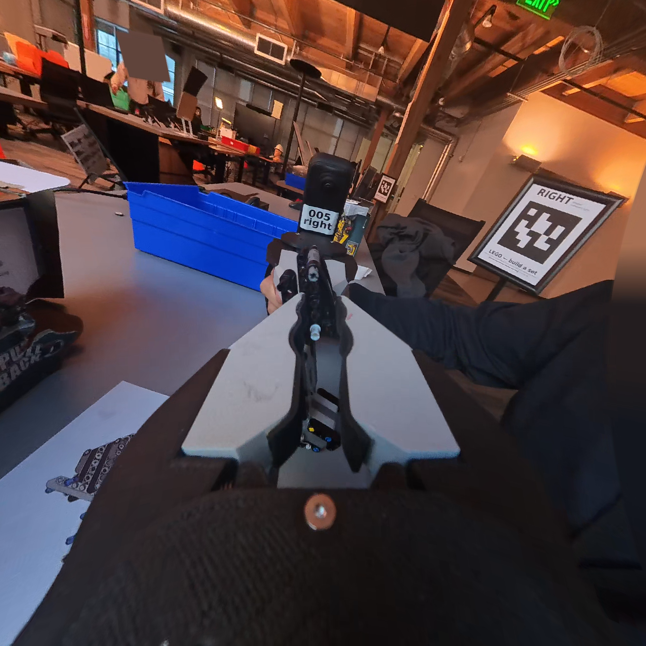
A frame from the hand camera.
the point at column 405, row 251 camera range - 116.0 cm
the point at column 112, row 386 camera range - 23.5 cm
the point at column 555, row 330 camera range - 33.6 cm
